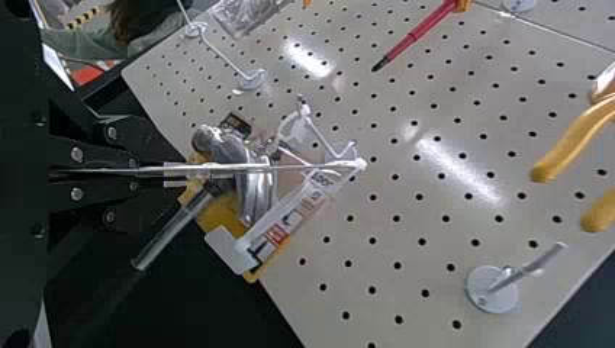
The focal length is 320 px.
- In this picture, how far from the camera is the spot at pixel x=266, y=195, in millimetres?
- 216 millimetres
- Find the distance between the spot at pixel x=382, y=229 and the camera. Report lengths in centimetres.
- 27.7 centimetres
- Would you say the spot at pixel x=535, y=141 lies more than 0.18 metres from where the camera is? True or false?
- True
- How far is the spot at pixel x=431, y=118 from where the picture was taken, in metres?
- 0.318 metres
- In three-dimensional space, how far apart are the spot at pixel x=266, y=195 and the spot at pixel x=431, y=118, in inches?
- 7.7 inches
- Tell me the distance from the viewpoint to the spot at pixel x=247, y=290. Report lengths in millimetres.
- 288 millimetres
